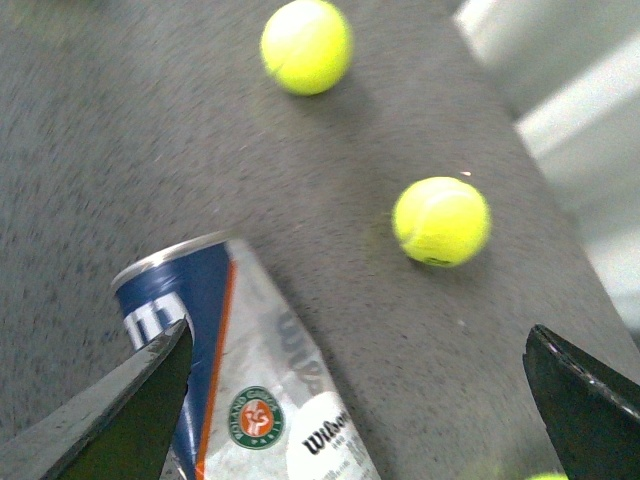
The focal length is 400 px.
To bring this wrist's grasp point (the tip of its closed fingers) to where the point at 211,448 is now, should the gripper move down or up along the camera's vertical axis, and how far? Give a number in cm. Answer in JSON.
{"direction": "down", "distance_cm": 6.6}

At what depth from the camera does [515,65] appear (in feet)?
1.379

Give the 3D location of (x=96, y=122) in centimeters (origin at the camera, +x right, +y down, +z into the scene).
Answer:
(-15.4, -8.4, 27.2)

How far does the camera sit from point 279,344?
0.212m

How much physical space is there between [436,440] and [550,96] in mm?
337

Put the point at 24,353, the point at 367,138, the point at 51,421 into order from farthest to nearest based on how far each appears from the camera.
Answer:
the point at 367,138 > the point at 24,353 > the point at 51,421

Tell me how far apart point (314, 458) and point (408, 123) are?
29.0 cm

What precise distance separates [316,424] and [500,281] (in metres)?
0.220

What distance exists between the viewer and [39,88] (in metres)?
0.267

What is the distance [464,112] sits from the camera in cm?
39.7

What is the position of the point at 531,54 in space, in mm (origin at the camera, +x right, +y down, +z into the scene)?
(215, -194, 402)

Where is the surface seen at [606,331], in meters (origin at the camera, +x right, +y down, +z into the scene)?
(0.265, 0.080, 0.366)

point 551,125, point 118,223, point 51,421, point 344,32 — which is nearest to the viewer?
point 51,421

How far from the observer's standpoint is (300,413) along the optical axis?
20.0 cm

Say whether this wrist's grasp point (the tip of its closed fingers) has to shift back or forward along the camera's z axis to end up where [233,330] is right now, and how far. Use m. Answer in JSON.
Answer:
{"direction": "forward", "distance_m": 0.092}

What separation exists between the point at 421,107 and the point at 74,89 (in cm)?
28.8

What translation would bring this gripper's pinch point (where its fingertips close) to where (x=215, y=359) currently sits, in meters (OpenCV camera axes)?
(-0.056, 0.030, 0.081)

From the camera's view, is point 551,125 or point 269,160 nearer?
point 269,160

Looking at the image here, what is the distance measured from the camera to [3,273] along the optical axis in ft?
0.738

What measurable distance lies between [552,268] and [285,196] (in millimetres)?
259

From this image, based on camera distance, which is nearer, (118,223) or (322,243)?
(118,223)

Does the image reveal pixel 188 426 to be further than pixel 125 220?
No

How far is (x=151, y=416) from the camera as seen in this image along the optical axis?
8.1cm

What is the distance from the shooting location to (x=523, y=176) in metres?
0.395

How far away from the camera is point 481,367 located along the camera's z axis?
1.016 ft

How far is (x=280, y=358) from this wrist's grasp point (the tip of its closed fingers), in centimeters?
11.8

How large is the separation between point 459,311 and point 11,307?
0.302m
